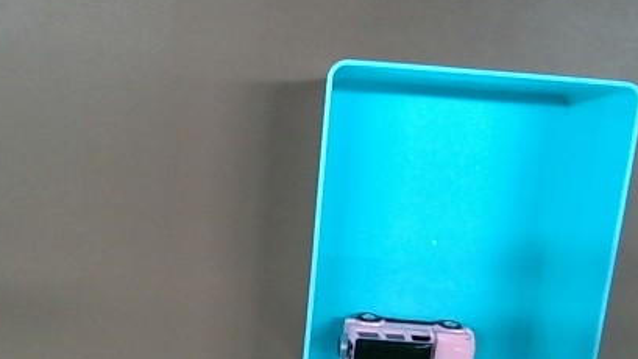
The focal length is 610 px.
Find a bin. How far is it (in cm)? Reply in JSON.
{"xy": [602, 267], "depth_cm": 48.7}
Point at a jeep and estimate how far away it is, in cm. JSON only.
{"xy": [407, 350], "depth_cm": 52.7}
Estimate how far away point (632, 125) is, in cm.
46.4
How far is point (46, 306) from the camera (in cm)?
58.9
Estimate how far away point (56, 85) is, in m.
0.55
